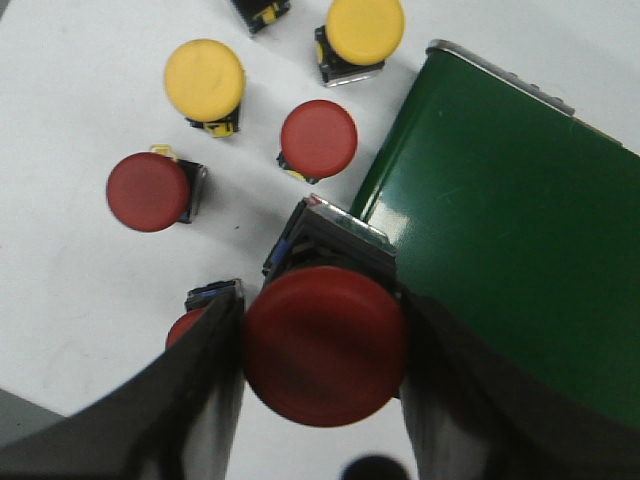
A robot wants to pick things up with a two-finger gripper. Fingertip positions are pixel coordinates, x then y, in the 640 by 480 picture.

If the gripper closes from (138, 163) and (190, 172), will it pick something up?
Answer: No

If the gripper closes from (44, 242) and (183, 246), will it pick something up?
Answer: No

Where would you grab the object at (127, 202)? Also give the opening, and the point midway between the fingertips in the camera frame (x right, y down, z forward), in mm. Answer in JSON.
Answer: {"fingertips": [[153, 134], [171, 246]], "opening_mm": 61, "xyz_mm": [-85, -14, 265]}

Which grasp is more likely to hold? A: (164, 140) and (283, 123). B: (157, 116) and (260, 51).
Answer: B

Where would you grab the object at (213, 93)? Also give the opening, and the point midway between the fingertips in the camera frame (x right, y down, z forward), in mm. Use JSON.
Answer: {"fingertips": [[169, 127], [257, 54]], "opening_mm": 61, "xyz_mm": [-58, -68, 265]}

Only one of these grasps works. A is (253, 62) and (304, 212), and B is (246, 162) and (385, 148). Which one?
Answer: B

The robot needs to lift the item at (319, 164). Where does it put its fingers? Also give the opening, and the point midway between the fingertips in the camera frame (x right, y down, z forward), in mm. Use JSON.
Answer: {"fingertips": [[275, 104], [354, 181]], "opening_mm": 60, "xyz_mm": [-3, -41, 269]}

